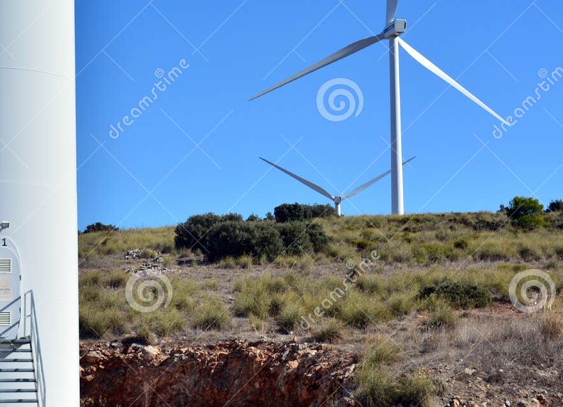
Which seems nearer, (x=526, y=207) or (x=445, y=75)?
(x=445, y=75)

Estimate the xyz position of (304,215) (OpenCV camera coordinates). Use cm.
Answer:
(122, 62, 5292)

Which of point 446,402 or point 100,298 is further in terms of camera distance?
point 100,298

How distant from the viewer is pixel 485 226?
45967mm

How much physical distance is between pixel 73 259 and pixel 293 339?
7.49 m

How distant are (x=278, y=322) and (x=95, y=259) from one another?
13854mm

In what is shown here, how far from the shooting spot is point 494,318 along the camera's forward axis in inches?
981

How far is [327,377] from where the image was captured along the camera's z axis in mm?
20978

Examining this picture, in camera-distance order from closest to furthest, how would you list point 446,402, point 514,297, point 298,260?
point 446,402, point 514,297, point 298,260

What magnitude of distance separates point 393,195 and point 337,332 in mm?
23081

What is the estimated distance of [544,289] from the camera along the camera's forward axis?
29.2 m

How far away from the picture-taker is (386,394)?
724 inches

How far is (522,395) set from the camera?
18308 millimetres

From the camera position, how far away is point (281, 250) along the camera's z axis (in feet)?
123

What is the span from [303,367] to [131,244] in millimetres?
21233

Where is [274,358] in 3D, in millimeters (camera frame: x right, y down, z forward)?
(-166, 3625, 23203)

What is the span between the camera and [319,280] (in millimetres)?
31518

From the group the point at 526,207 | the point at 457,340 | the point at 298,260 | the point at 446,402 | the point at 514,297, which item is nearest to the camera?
the point at 446,402

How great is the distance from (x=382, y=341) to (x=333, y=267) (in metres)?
13.4

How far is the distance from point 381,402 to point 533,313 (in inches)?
271

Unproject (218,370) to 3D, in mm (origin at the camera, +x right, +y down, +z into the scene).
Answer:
(-1537, 4051, 23994)

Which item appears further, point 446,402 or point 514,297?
point 514,297

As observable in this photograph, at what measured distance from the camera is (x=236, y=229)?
125 feet
